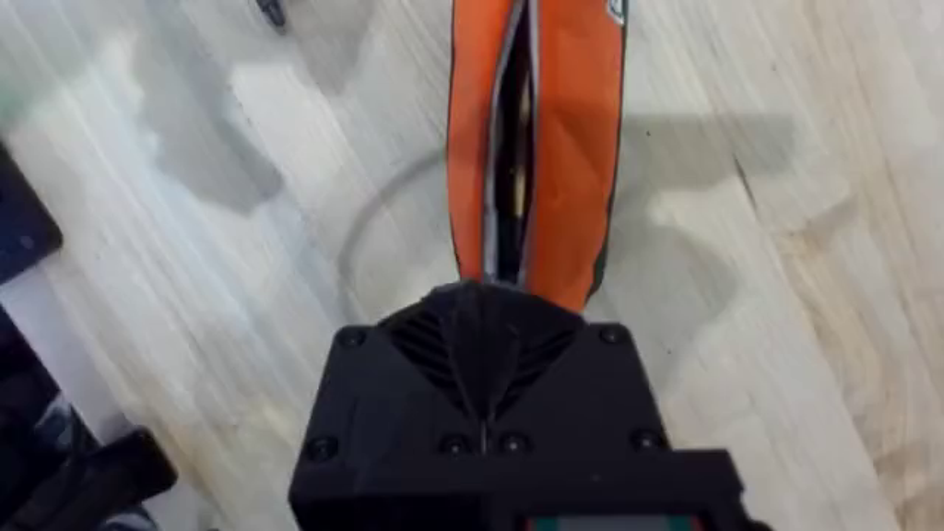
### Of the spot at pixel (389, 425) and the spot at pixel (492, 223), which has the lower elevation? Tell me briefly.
It's the spot at pixel (492, 223).

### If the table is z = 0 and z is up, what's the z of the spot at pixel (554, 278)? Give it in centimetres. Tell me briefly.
Its height is 9.3 centimetres.

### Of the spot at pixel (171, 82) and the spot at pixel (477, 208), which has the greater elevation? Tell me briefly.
It's the spot at pixel (477, 208).

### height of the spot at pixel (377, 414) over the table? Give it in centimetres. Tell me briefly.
It's 20.7 centimetres up.

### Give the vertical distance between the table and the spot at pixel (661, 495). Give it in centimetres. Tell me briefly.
Its height is 23.1 centimetres.

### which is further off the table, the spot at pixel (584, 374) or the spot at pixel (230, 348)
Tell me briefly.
The spot at pixel (584, 374) is higher.

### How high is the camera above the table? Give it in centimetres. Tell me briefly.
The camera is at 30.3 centimetres.

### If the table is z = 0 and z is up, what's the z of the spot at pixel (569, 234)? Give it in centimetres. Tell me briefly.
Its height is 8.5 centimetres.

